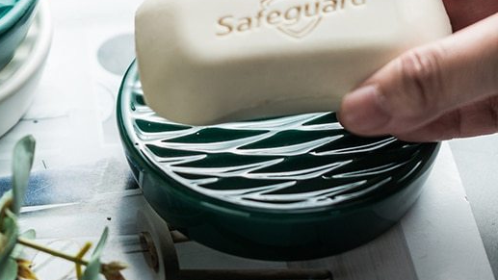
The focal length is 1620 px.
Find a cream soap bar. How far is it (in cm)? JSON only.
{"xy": [276, 41], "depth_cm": 48.6}
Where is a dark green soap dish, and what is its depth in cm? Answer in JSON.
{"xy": [271, 179], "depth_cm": 51.9}
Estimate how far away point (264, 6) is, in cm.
49.2
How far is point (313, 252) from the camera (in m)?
0.525
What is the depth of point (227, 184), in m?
0.518
